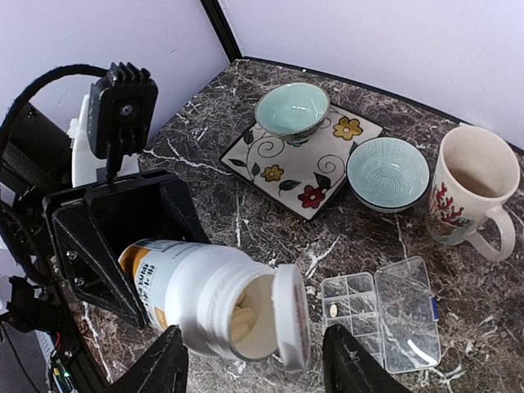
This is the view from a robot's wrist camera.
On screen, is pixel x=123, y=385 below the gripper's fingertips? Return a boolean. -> true
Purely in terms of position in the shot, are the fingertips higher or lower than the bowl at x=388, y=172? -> lower
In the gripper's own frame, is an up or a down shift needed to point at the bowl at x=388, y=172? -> down
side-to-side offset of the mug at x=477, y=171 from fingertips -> right: 260 millimeters
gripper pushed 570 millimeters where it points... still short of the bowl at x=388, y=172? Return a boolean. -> false
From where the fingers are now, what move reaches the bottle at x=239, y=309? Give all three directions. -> left: 5 millimeters, up: 13 millimeters, forward: 4 millimeters
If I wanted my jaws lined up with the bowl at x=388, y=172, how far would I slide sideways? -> right: 188 millimeters
